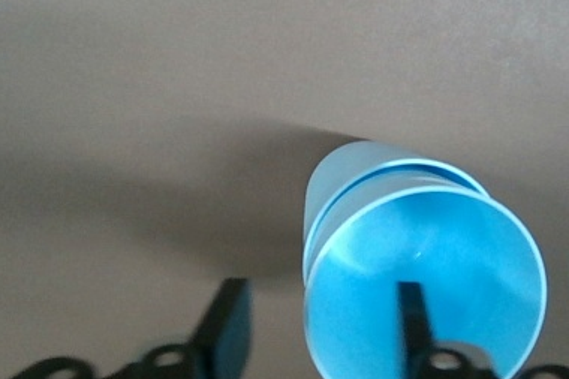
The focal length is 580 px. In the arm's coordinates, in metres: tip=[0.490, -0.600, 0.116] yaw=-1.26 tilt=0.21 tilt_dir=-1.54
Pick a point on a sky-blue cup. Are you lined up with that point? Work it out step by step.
Sky-blue cup: pixel (391, 216)
Spot straight below the gripper: (315, 311)
Error right in the image ≈ 0.045 m
Error up in the image ≈ 0.000 m
Image right, in the arm's axes = (cos(yaw), sin(yaw)) = (cos(-1.26), sin(-1.26)) = (0.306, -0.952)
Image up, in the arm's axes = (-sin(yaw), cos(yaw)) = (0.952, 0.306)
Move = error right * image right + error up * image up = 0.045 * (0.306, -0.952) + 0.000 * (0.952, 0.306) = (0.014, -0.043) m
New position = tip + move = (0.490, -0.600) + (0.014, -0.043) = (0.504, -0.643) m
Length of the move = sqrt(0.014^2 + (-0.043)^2) = 0.045 m
Lined up (within 0.02 m)? 0.045 >= 0.02, so no
